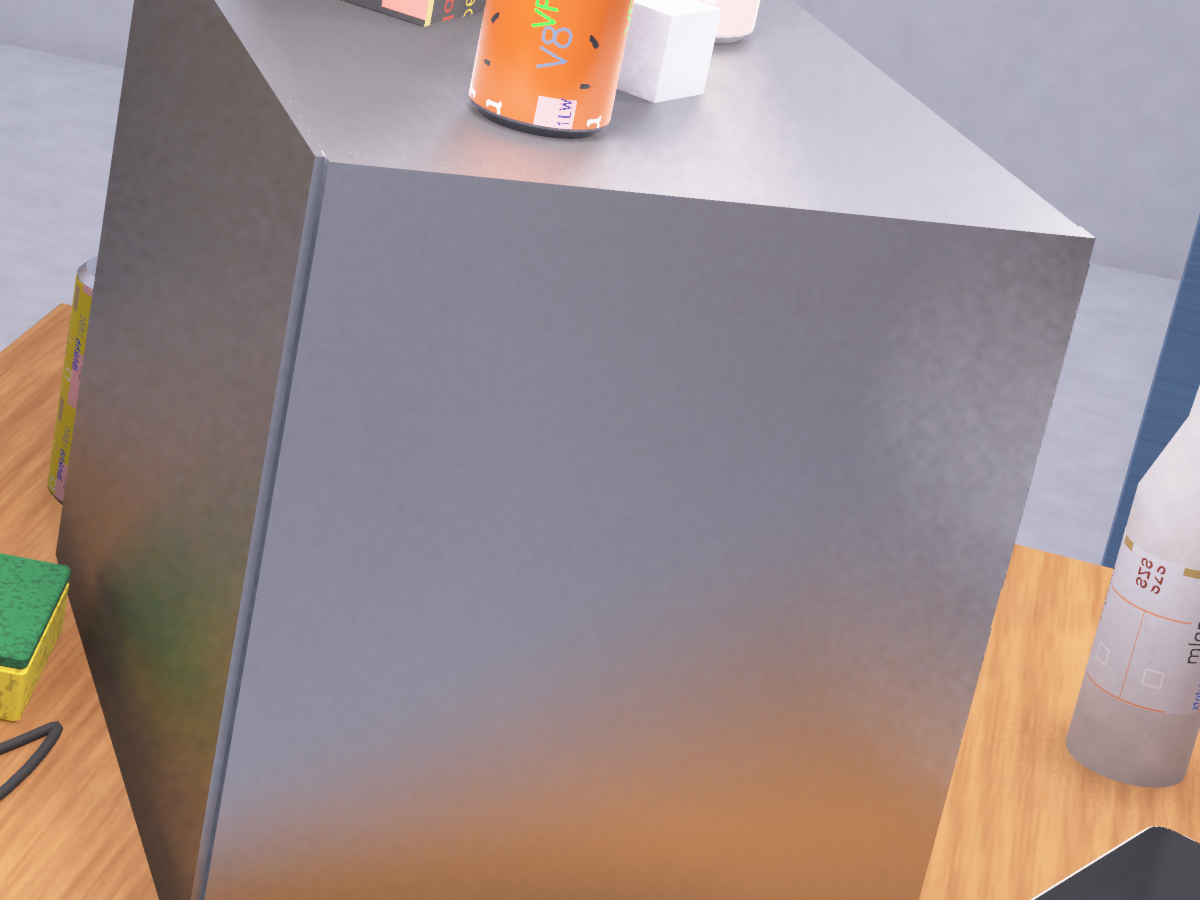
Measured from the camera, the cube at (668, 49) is 1.16 meters away.
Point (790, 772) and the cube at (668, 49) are 0.28 meters apart.
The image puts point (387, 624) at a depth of 1.09 meters.
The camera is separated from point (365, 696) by 1.10 meters.
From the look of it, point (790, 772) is 1.17 meters from the camera.
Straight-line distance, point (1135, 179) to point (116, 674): 3.63 meters.
